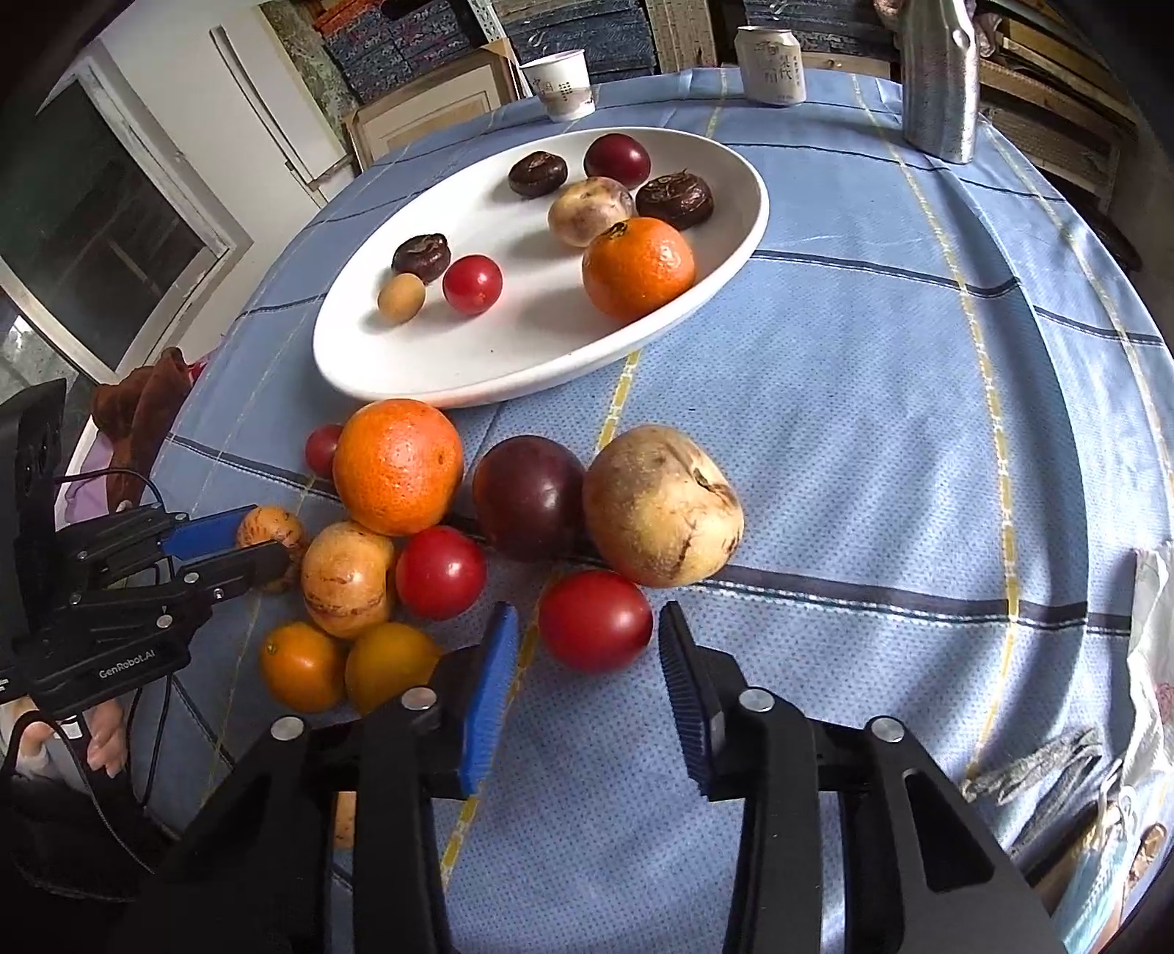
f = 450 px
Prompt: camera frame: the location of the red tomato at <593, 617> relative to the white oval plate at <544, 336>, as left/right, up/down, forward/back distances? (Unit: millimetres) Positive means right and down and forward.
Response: [21, 103, -75]

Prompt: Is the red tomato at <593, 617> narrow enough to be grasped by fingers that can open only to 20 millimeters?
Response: nope

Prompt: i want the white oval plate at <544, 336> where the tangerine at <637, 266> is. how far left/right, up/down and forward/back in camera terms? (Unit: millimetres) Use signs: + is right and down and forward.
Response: [37, -11, -45]

